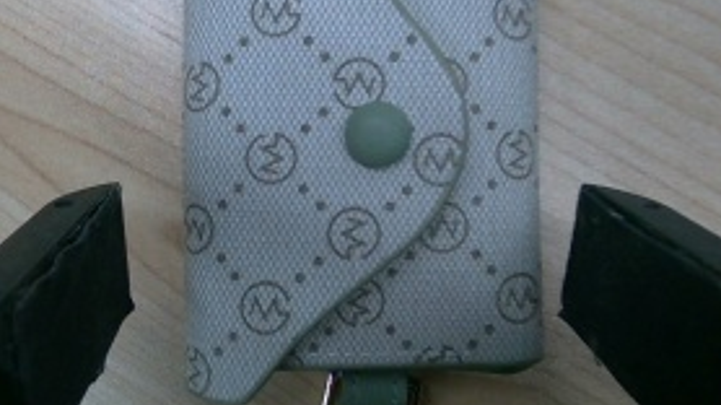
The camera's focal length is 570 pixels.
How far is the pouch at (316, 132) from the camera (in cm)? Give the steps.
True size ≈ 6.0 cm
Edge pixels: (186, 135), (536, 129)
Apparent size = sqrt((536 - 186)^2 + (135 - 129)^2) = 350 px
Distance = focal length * true size / apparent size = 570 * 6.0 / 350 = 9.8 cm
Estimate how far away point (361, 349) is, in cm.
9.5
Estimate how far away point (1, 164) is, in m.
0.12
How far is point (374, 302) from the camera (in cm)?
9.4
